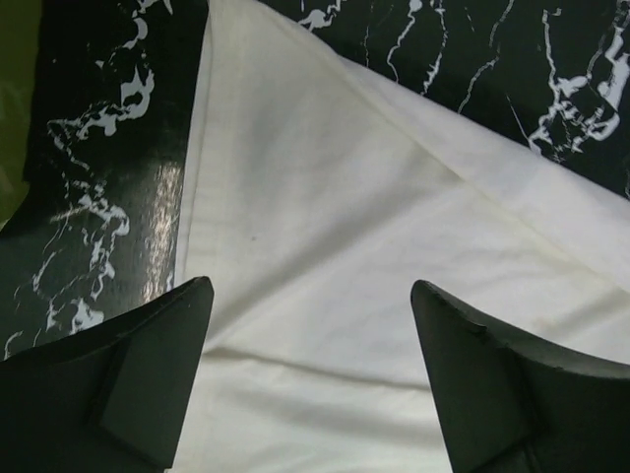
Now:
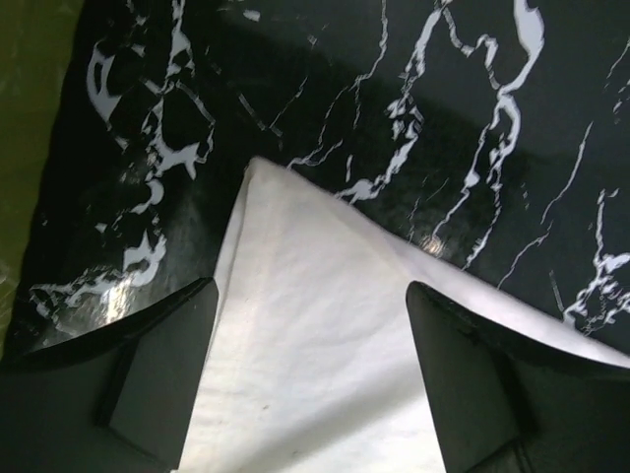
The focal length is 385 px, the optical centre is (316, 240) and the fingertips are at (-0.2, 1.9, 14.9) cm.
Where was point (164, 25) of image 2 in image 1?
out of view
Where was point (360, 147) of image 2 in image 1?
out of view
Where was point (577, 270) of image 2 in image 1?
[533, 94]
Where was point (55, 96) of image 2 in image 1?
out of view
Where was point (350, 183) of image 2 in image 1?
[306, 12]
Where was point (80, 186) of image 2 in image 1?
[79, 25]
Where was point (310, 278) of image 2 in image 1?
[279, 104]
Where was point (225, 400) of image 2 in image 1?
[216, 231]
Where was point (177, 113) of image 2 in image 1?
out of view
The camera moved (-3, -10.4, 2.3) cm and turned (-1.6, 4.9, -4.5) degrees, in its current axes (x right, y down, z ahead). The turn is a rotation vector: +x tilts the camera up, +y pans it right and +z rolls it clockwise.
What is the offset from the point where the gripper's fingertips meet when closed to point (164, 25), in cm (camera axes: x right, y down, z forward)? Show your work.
In image 1: out of view, so can't triangulate
Estimated depth ≈ 14.6 cm
Right of the camera ≈ -5.8 cm
Down from the camera ≈ -8.3 cm
From the fingertips = (right, down, depth) − fingertips = (-5.8, -8.3, 14.6) − (-0.2, 1.9, 14.9) = (-5.6, -10.2, -0.3) cm
Between the fingers? no
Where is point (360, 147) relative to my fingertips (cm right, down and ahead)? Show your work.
In image 1: out of view, so can't triangulate
Estimated depth ≈ 17.5 cm
Right of the camera = (x − centre x) × depth / focal length = (360 − 316) × 17.5 / 385 = 2.0 cm
Down from the camera = (y − centre y) × depth / focal length = (147 − 240) × 17.5 / 385 = -4.2 cm
From the fingertips = (right, down, depth) − fingertips = (2.0, -4.2, 17.5) − (-0.2, 1.9, 14.9) = (2.2, -6.1, 2.6) cm
Between the fingers? no
